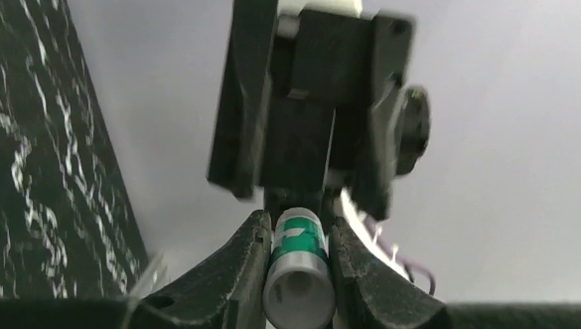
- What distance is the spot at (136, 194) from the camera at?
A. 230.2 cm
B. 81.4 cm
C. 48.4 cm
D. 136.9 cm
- B
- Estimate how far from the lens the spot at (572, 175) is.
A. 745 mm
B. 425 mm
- A
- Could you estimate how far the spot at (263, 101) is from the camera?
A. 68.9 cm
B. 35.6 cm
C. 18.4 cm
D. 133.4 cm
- C
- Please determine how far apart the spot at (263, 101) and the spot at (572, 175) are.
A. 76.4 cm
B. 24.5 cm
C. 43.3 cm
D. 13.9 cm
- A
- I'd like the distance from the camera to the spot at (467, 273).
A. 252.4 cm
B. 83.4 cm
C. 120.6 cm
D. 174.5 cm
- B
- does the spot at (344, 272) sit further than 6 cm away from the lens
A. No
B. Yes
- B
